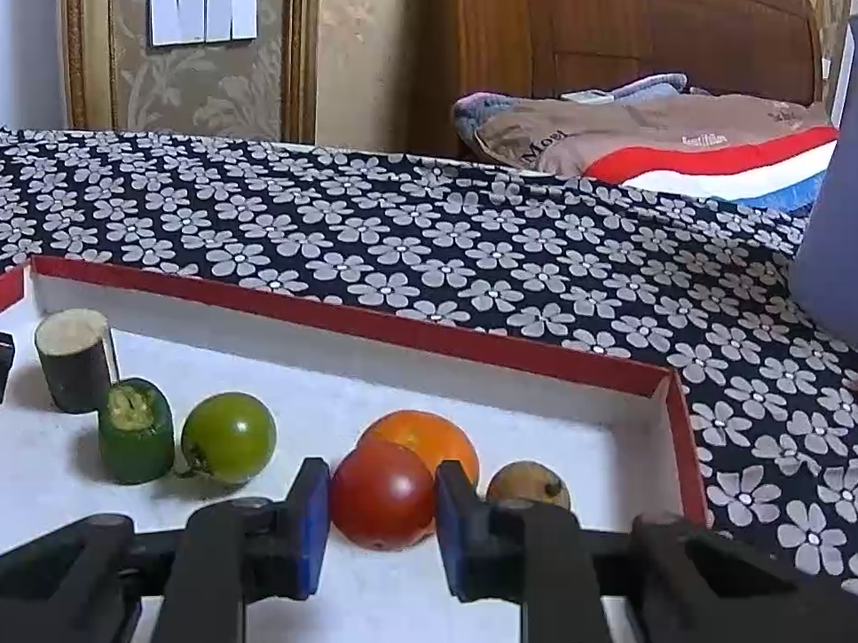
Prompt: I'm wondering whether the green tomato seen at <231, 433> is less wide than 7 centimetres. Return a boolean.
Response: true

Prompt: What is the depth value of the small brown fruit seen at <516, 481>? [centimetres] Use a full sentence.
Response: The estimated depth of the small brown fruit seen at <516, 481> from the camera is 21.3 centimetres.

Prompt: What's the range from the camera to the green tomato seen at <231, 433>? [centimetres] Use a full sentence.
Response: From the viewpoint of this photo, the green tomato seen at <231, 433> is 22.2 centimetres away.

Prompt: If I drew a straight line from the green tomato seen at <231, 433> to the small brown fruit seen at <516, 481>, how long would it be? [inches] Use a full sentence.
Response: The 3D distance between the green tomato seen at <231, 433> and the small brown fruit seen at <516, 481> comes to 3.9 inches.

